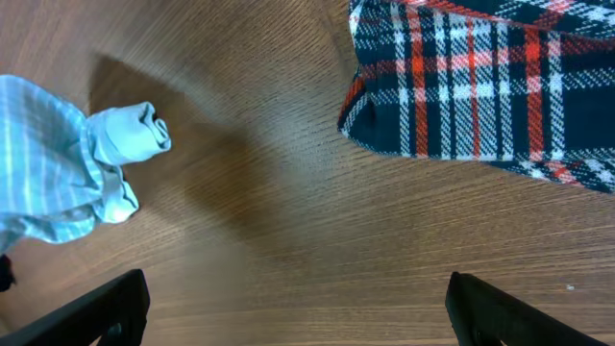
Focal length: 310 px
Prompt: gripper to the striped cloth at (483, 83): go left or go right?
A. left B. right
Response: B

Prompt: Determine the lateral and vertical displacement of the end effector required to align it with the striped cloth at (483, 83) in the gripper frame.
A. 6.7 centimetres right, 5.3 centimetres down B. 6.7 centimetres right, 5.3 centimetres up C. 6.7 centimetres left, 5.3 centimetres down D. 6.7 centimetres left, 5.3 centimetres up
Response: B

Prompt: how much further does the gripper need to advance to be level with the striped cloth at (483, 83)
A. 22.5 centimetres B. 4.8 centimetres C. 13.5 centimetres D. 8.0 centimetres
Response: B

